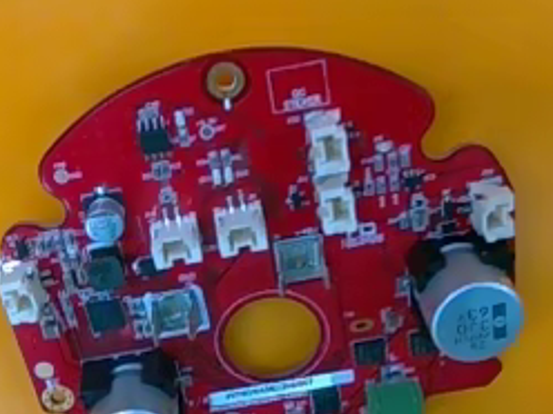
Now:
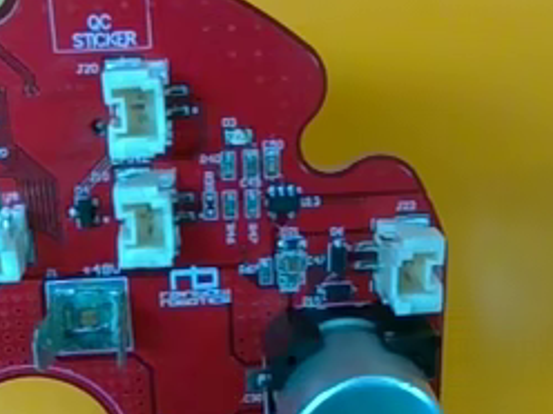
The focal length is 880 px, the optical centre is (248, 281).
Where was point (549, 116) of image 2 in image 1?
out of view
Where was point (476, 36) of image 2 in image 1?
out of view
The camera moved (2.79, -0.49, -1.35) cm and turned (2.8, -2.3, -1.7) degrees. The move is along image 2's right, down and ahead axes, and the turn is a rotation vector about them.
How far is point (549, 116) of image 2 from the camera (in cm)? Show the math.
Same point in image 1: out of view, so can't triangulate
Depth ≈ 16.5 cm
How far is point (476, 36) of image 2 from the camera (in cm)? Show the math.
Same point in image 1: out of view, so can't triangulate
Depth ≈ 16.0 cm
